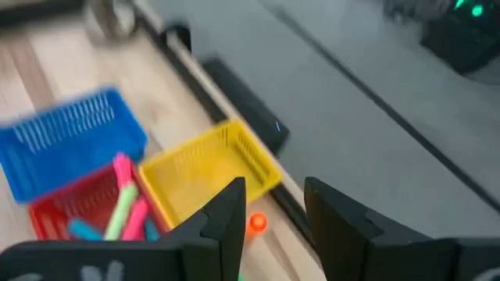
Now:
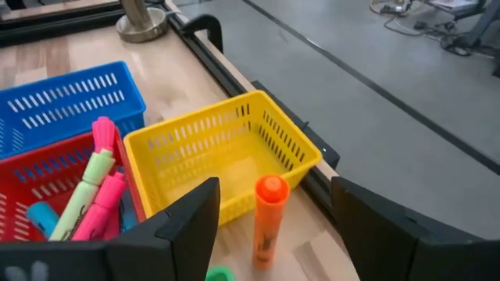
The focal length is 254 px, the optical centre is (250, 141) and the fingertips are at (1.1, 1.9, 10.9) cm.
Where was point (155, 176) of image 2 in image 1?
[166, 199]
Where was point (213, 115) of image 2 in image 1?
[201, 143]
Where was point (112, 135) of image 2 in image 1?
[129, 168]
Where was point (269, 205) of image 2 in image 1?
[257, 233]
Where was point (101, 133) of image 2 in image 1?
[122, 169]
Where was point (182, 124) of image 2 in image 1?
[179, 154]
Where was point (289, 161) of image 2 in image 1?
[260, 176]
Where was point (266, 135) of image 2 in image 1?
[241, 151]
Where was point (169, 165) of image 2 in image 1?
[173, 187]
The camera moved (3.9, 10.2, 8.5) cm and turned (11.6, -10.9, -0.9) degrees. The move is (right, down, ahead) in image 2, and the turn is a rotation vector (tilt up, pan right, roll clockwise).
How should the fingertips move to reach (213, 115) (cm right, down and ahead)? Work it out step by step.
Match in image 1: (201, 143)
Lens distortion: small
Corrected for the turn = (201, 143) rotated by (-11.6, 10.9, 0.9) degrees = (249, 194)
Disparity in y = 194 - 115 = 79 px
Pixels from centre = 194 - 141 = 53 px
Depth = (focal length * move down - pixels from centre * move ahead) / disparity = (254 * 10.2 - 53 * 8.5) / 79 = (2590.8 - 450.5) / 79 = 2140.3 / 79 = 27.1 cm
Right of the camera = (x - centre x) * depth / focal length = (213 - 250) * 27.1 / 254 = -3.9 cm
Down from the camera = (y - centre y) * depth / focal length = (115 - 141) * 27.1 / 254 = -2.8 cm
Offset = (right, down, depth) - fingertips = (-3.9, -2.8, 27.1) - (1.1, 1.9, 10.9) = (-5.0, -4.7, 16.2) cm
Would the fingertips close on that exact spot? no
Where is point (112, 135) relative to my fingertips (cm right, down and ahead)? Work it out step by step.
Match in image 1: (129, 168)
Lens distortion: small
Corrected for the turn = (129, 168) rotated by (-11.6, 10.9, 0.9) degrees = (180, 217)
Disparity in y = 217 - 135 = 82 px
Pixels from centre = 217 - 141 = 76 px
Depth = (focal length * move down - pixels from centre * move ahead) / disparity = (254 * 10.2 - 76 * 8.5) / 82 = (2590.8 - 646) / 82 = 1944.8 / 82 = 23.7 cm
Right of the camera = (x - centre x) * depth / focal length = (112 - 250) * 23.7 / 254 = -12.9 cm
Down from the camera = (y - centre y) * depth / focal length = (135 - 141) * 23.7 / 254 = -0.6 cm
Offset = (right, down, depth) - fingertips = (-12.9, -0.6, 23.7) - (1.1, 1.9, 10.9) = (-14.0, -2.5, 12.8) cm
Would the fingertips close on that exact spot? no
